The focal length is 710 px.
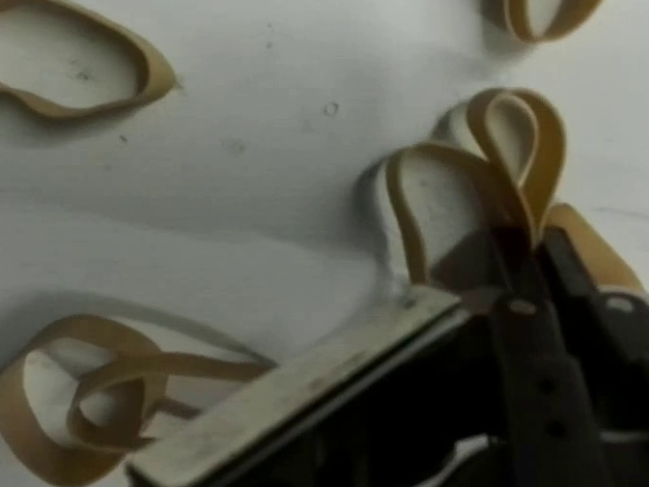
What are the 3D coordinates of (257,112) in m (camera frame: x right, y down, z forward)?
(-0.016, -0.031, 0.168)

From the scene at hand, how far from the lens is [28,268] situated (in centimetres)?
18.8

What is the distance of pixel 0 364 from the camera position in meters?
0.197

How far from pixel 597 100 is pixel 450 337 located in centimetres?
7.6

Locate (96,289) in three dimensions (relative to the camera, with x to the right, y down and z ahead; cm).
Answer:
(-5.7, 1.1, 18.7)

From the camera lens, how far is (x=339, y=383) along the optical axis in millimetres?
103

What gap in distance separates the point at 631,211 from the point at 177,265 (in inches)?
4.39

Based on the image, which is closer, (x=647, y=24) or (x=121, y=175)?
(x=647, y=24)

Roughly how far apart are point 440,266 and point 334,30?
61 millimetres

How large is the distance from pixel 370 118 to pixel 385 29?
0.021m

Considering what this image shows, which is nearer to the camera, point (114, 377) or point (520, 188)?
point (520, 188)

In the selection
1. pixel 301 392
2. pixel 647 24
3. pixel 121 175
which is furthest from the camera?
pixel 121 175

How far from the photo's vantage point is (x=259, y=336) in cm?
18.4

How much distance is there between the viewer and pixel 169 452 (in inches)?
3.66

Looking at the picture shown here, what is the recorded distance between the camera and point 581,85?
15.6 cm

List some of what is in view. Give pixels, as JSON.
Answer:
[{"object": "tan rubber band", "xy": [552, 151]}]

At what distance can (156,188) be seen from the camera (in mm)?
177

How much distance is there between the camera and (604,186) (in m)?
0.161
